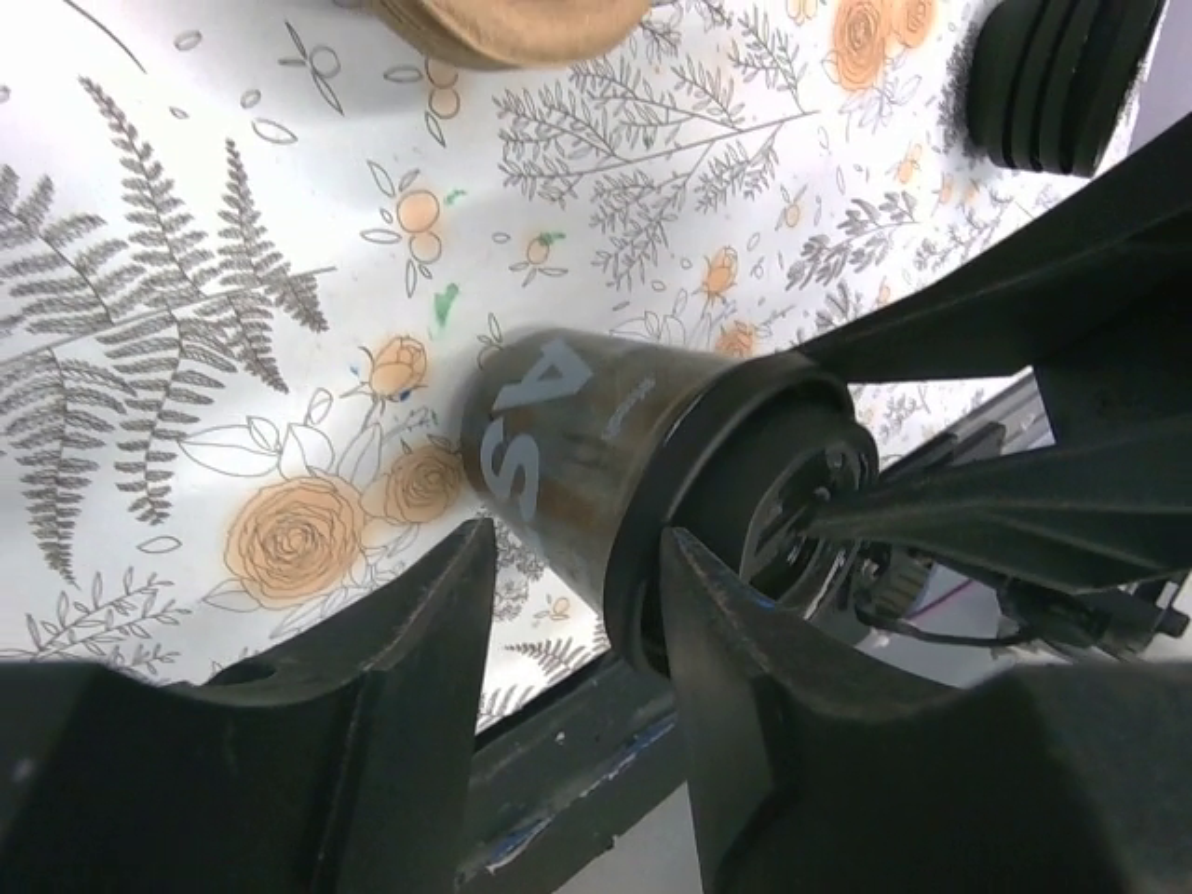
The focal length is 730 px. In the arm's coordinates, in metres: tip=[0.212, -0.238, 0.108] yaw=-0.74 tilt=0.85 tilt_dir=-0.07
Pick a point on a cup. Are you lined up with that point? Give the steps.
Cup: at (578, 438)
Spot straight below the gripper: (369, 426)
Gap right in the picture: about 0.021 m
Gap up in the picture: about 0.011 m
Picture right, in the arm's axes = (cos(yaw), sin(yaw)) = (cos(-0.74), sin(-0.74)) = (0.738, -0.674)
Picture up, in the arm's axes = (-sin(yaw), cos(yaw)) = (0.674, 0.738)
Move = gap right * picture right + gap up * picture up = 0.021 * (0.738, -0.674) + 0.011 * (0.674, 0.738) = (0.023, -0.006) m
New position = tip + move = (0.212, -0.238) + (0.023, -0.006) = (0.235, -0.244) m
Length of the move = sqrt(0.023^2 + (-0.006)^2) = 0.024 m
Lined up (within 0.02 m)? 0.024 >= 0.02, so no
